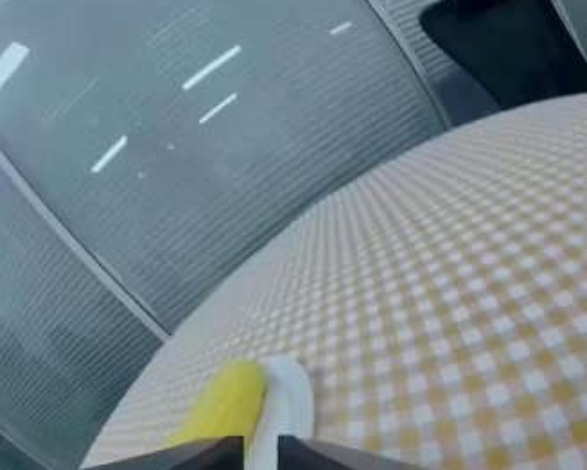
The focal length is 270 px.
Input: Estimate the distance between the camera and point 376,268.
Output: From where the picture was taken, point 376,268 is about 27.8 centimeters away.
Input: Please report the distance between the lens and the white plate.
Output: Judging by eye, the white plate is 18.8 centimeters from the camera.
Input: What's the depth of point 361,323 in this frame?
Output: Point 361,323 is at a depth of 21.7 centimeters.
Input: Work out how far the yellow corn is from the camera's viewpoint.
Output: The distance from the camera to the yellow corn comes out to 16.6 centimeters.
